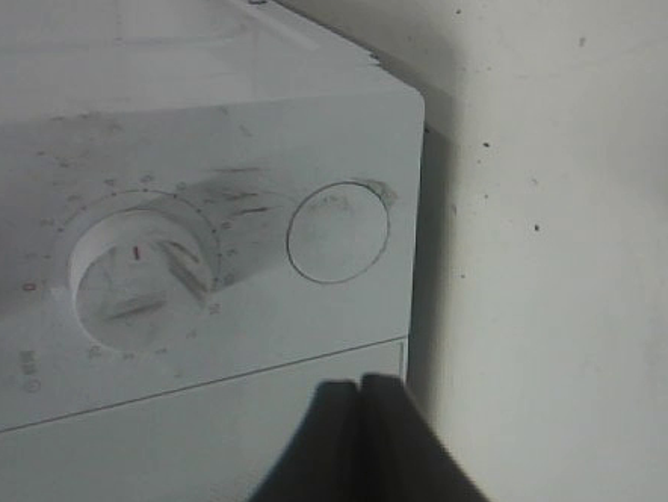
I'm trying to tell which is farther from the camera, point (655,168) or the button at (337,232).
the button at (337,232)
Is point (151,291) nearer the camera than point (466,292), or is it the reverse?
point (151,291)
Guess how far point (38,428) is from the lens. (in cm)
around 23.1 cm
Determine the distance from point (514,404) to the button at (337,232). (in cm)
around 7.8 cm
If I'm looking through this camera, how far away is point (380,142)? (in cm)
around 23.4 cm
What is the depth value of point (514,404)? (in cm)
around 23.8 cm
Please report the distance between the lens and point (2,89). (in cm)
around 21.6 cm
